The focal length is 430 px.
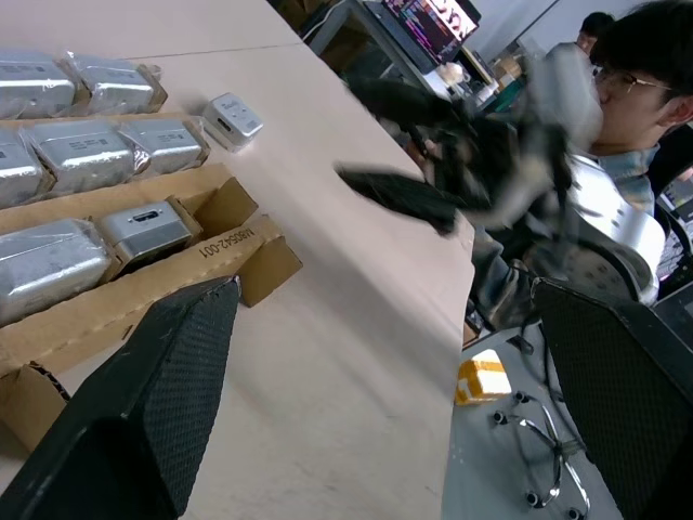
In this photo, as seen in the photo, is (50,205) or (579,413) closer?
(579,413)

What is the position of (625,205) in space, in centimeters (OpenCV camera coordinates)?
(20.1, -4.2, 30.2)

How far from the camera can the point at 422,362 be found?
0.371m

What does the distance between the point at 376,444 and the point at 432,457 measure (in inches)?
2.28

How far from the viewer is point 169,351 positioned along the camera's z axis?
0.065m

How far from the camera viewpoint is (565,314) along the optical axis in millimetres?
87

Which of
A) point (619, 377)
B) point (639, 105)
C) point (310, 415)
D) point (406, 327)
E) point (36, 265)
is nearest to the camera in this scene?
point (619, 377)

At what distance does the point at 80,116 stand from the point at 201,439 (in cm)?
21.5

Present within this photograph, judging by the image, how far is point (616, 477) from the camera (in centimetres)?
6.9

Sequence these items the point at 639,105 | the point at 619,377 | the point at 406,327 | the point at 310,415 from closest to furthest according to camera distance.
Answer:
the point at 619,377 → the point at 310,415 → the point at 406,327 → the point at 639,105

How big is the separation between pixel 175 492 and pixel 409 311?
0.349 metres

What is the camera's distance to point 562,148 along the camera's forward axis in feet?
0.703

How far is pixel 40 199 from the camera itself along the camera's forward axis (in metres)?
0.178

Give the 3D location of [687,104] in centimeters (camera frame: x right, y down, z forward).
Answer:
(62.2, -29.2, 76.4)

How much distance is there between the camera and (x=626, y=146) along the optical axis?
835 millimetres

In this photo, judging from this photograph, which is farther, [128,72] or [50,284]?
[128,72]

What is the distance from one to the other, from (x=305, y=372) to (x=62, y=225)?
0.162m

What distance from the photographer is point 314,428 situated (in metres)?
0.253

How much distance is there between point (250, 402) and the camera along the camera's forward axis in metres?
0.234

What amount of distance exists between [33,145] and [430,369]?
317mm

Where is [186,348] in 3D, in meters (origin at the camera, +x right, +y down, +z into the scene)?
(-0.026, 0.014, 0.071)

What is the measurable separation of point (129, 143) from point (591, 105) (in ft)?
0.782

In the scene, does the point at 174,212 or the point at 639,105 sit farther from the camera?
the point at 639,105
